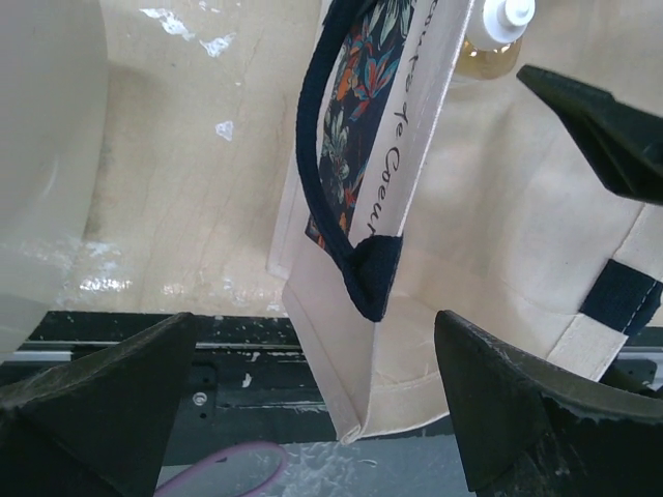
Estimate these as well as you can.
<question>How much space is there between your fingertips and the yellowish bottle? Roughly is fine. Spell it out.</question>
<answer>Nineteen centimetres.</answer>
